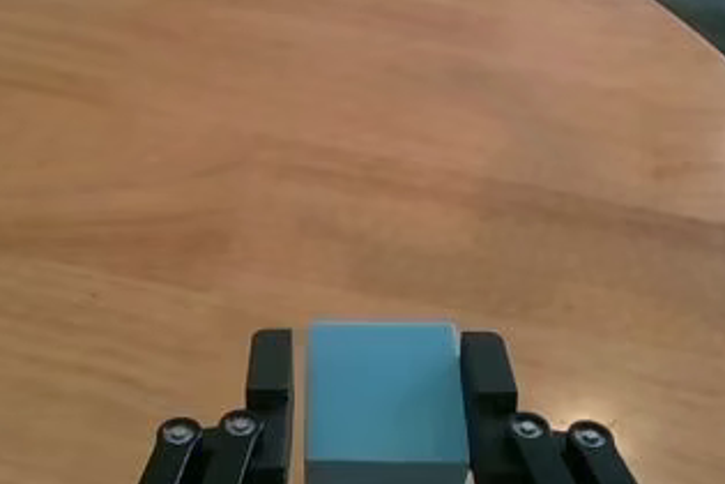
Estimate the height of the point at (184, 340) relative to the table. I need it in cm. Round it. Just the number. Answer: 0
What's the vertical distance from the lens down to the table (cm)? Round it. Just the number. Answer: 24
